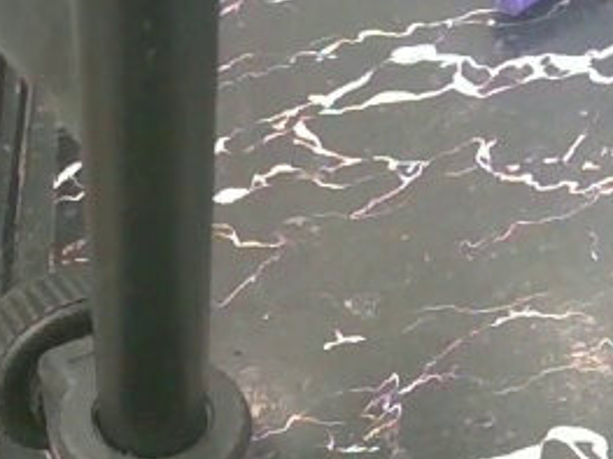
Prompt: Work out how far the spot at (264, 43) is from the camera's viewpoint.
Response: ~20.9 inches

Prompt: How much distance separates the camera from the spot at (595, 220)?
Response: ~16.4 inches

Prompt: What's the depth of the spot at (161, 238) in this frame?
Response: ~3.1 inches

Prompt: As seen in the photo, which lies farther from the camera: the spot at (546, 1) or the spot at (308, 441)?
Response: the spot at (546, 1)

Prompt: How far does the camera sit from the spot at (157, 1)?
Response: ~2.7 inches

